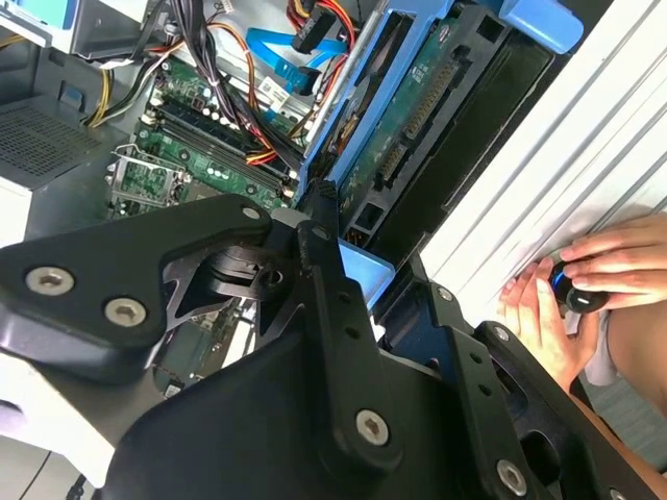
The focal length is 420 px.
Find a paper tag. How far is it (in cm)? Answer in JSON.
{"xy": [278, 96], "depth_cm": 34.9}
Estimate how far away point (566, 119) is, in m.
0.402
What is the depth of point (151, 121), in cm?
38.7
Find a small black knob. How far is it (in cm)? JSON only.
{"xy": [579, 301], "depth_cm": 44.5}
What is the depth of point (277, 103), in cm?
35.0
